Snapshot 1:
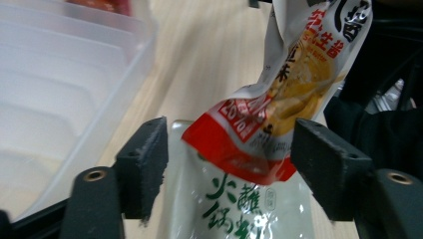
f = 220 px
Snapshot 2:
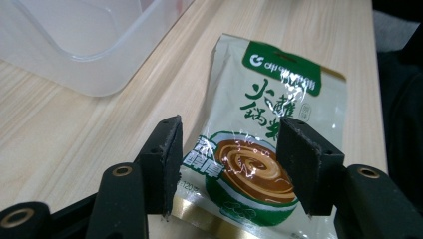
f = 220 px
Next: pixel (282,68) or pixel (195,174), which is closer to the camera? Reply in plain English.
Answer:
Pixel (195,174), it seems.
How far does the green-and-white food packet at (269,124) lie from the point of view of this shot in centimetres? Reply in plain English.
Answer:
Depth: 16.7 centimeters.
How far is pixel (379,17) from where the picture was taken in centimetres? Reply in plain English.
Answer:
It's 138.1 centimeters away.
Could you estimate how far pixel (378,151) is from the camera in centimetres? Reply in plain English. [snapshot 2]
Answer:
17.7 centimeters, roughly.
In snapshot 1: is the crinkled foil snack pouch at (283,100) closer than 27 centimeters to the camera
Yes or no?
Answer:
Yes.
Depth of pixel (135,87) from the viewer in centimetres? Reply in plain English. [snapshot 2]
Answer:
I'd say 17.8 centimeters.
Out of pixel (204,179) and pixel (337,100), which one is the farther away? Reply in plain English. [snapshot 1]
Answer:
Probably pixel (337,100).
